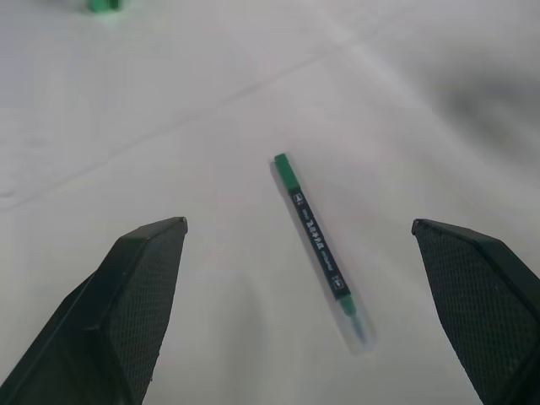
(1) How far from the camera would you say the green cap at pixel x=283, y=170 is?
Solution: 24.9cm
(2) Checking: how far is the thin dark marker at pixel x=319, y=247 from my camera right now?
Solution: 21.7cm
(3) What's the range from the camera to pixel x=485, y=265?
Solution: 7.0cm
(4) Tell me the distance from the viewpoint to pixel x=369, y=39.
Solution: 31.0cm
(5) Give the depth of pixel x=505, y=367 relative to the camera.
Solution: 6.3cm
